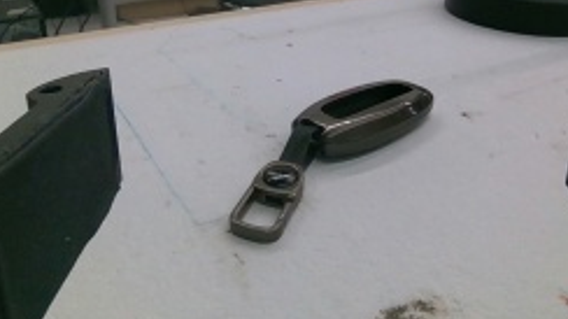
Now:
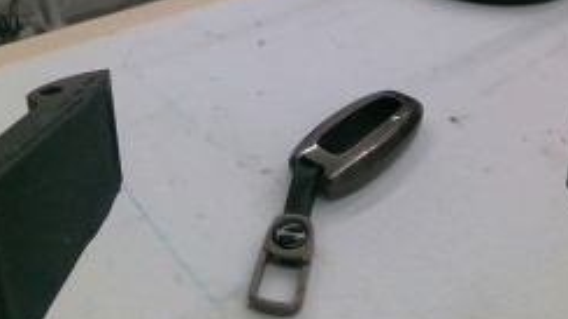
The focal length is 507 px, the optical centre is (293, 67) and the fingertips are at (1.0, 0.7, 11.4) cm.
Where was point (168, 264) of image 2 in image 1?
[162, 192]
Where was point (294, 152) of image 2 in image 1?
[298, 116]
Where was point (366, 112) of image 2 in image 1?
[373, 93]
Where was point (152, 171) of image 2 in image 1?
[164, 125]
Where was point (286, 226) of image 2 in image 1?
[277, 169]
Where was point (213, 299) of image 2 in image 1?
[196, 222]
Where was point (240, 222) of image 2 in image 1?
[237, 169]
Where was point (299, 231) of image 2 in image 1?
[288, 173]
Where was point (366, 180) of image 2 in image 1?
[366, 148]
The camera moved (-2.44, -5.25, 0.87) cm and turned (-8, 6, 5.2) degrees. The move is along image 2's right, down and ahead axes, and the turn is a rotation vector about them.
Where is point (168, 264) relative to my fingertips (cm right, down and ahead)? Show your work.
In image 1: (162, 192)
Lens distortion: small
Without the rotation = (162, 192) rotated by (8, -6, -5.2) degrees = (117, 135)
Shift in y = 135 - 264 = -129 px
Pixels from centre = 135 - 67 = 68 px
Depth = (focal length * move down - pixels from centre * move ahead) / shift = (507 * (-5.25) - 68 * 0.87) / (-129) = (-2661.75 - 59.16) / (-129) = -2720.91 / (-129) = 21.1 cm
Right of the camera = (x - centre x) * depth / focal length = (168 - 293) * 21.1 / 507 = -5.2 cm
Down from the camera = (y - centre y) * depth / focal length = (264 - 67) * 21.1 / 507 = 8.2 cm
From the fingertips = (right, down, depth) - fingertips = (-5.2, 8.2, 21.1) - (1.0, 0.7, 11.4) = (-6.2, 7.5, 9.7) cm
Is that point where the fingertips would close? no
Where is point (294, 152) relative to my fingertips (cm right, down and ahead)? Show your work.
In image 1: (298, 116)
Lens distortion: small
Without the rotation = (298, 116) rotated by (8, -6, -5.2) degrees = (246, 47)
Shift in y = 47 - 152 = -105 px
Pixels from centre = 47 - 67 = -20 px
Depth = (focal length * move down - pixels from centre * move ahead) / shift = (507 * (-5.25) - (-20) * 0.87) / (-105) = (-2661.75 - (-17.4)) / (-105) = -2644.35 / (-105) = 25.2 cm
Right of the camera = (x - centre x) * depth / focal length = (294 - 293) * 25.2 / 507 = 0.0 cm
Down from the camera = (y - centre y) * depth / focal length = (152 - 67) * 25.2 / 507 = 4.2 cm
From the fingertips = (right, down, depth) - fingertips = (0.0, 4.2, 25.2) - (1.0, 0.7, 11.4) = (-1.0, 3.5, 13.8) cm
Is that point where the fingertips would close? no
